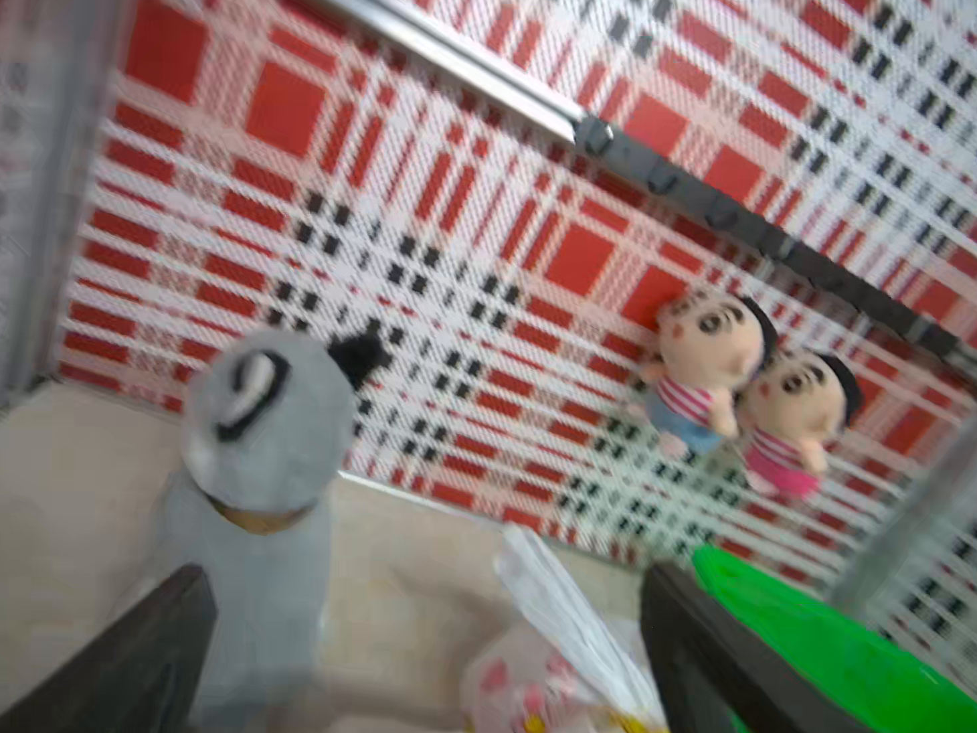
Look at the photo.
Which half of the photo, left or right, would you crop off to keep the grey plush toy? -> Right.
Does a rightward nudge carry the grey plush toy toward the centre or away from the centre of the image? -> Toward the centre.
